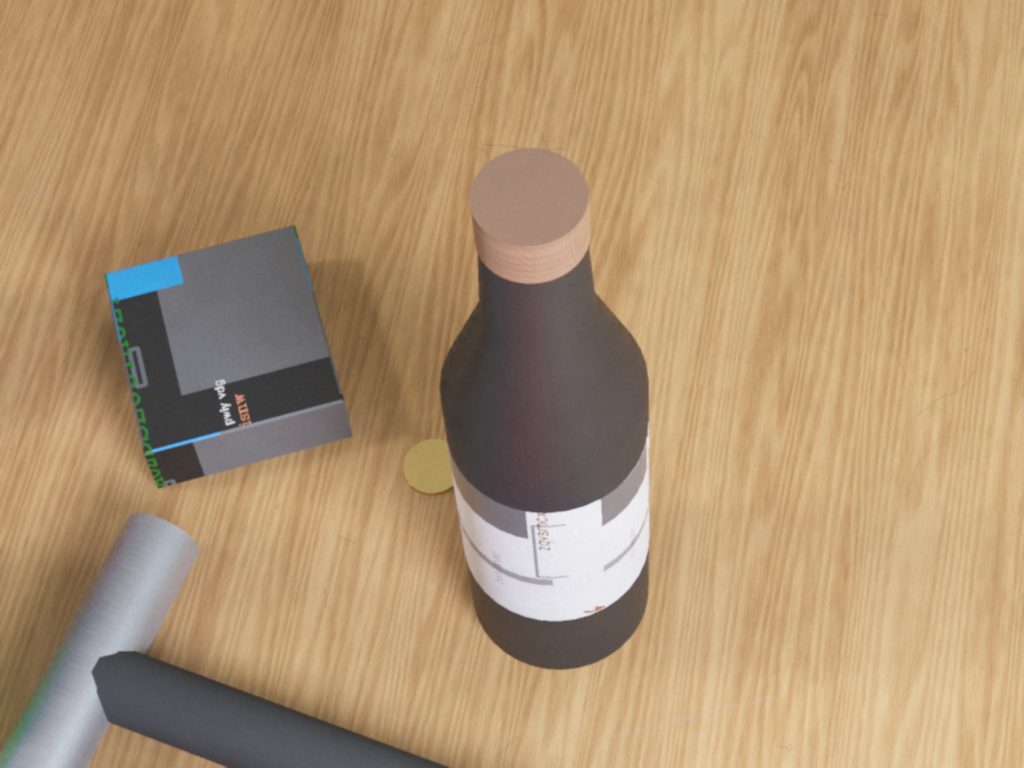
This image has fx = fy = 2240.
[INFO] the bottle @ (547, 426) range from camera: 61.4 cm
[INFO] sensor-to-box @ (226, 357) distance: 78.3 cm
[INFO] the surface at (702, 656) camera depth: 74.5 cm
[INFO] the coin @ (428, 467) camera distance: 78.4 cm
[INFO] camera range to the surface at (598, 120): 85.9 cm
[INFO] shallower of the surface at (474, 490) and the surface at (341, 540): the surface at (474, 490)
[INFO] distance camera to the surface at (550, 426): 61.4 cm
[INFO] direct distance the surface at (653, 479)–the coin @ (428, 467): 7.9 cm
